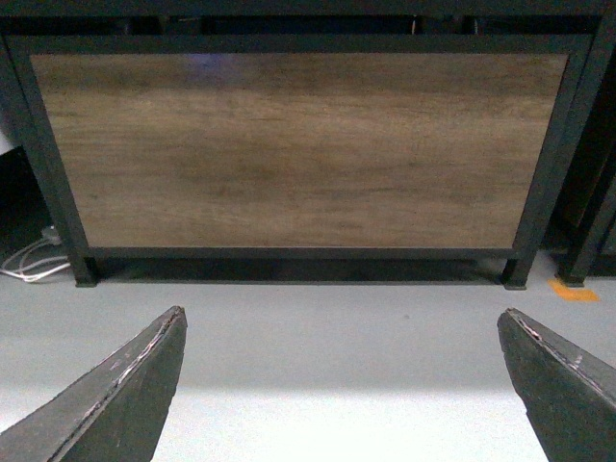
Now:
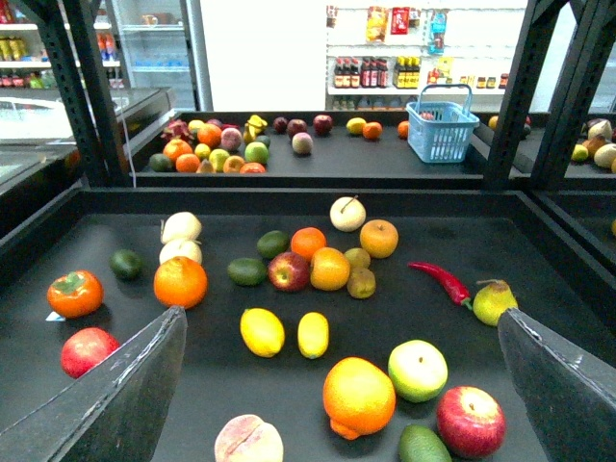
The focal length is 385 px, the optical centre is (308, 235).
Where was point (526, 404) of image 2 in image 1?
on the gripper
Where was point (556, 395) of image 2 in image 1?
on the gripper
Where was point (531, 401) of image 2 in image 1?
on the gripper
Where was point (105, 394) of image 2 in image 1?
on the gripper
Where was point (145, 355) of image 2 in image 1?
on the gripper
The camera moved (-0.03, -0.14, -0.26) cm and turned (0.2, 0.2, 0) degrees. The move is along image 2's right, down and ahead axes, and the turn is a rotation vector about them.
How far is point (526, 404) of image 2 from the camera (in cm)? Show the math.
In image 1: it moves with the camera, so can't triangulate
Estimated depth ~ 8.8 cm
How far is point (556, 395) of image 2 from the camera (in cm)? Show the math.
In image 1: it moves with the camera, so can't triangulate
Estimated depth ~ 7.9 cm
